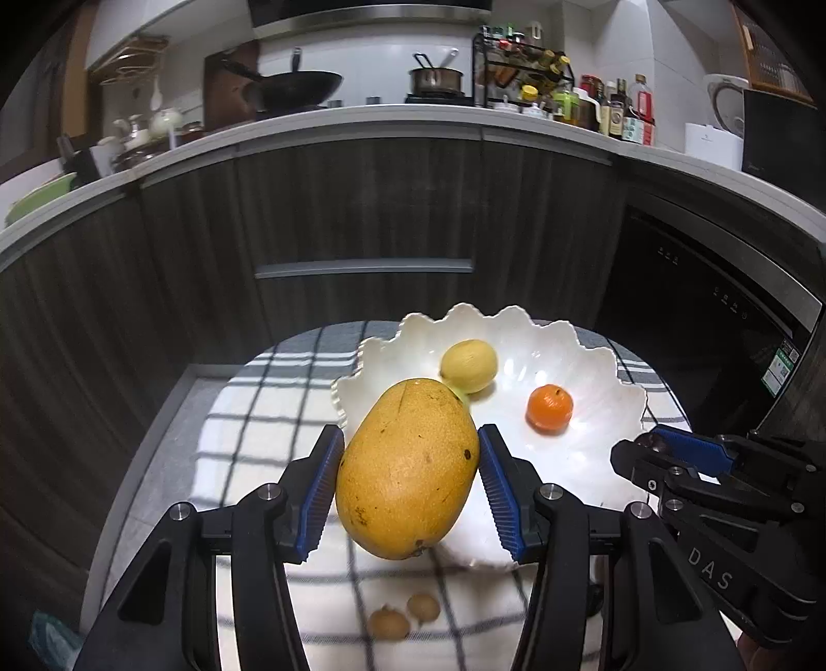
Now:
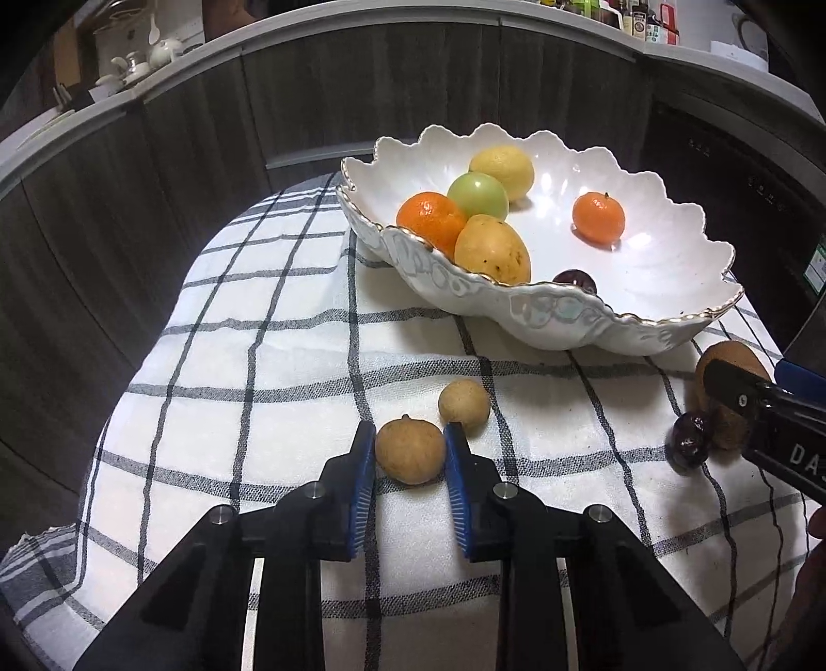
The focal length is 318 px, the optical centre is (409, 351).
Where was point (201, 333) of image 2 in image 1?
hidden
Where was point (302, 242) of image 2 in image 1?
[300, 429]
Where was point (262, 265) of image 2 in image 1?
[268, 451]
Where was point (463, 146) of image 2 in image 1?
[437, 332]
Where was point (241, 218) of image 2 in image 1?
[242, 377]
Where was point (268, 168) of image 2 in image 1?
[258, 277]
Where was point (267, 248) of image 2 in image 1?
[269, 430]
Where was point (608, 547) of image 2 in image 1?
on the gripper
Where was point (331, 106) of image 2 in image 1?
[319, 222]
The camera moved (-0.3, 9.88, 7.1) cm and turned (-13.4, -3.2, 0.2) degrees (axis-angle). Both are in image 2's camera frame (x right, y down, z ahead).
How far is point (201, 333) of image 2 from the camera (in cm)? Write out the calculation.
Match in image 1: hidden, so can't triangulate
Depth ≈ 18.4 cm
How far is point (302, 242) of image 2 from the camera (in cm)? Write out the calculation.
Match in image 1: (300, 429)
Lens distortion: too large to triangulate
Depth ≈ 24.6 cm
